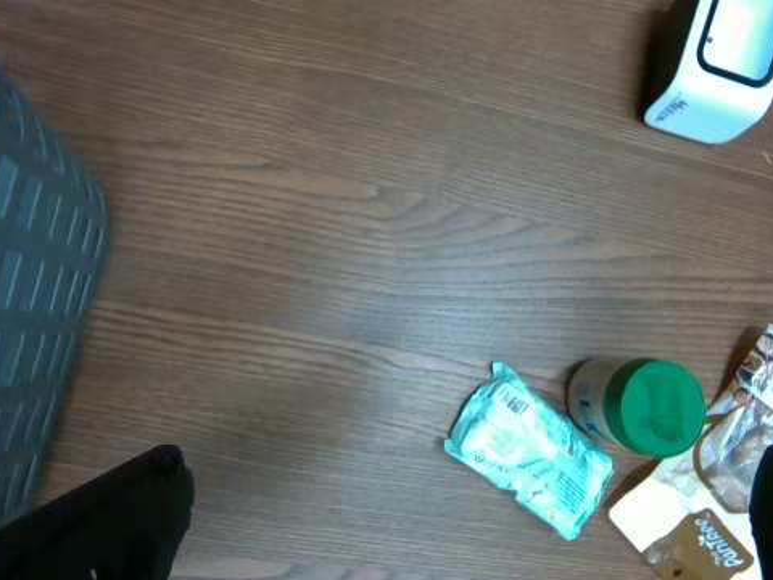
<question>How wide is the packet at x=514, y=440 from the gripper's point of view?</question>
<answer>0.068 m</answer>
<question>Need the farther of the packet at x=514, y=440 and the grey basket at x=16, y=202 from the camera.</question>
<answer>the packet</answer>
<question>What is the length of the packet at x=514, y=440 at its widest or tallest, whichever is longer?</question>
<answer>0.121 m</answer>
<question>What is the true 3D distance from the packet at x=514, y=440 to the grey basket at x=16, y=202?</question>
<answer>0.329 m</answer>
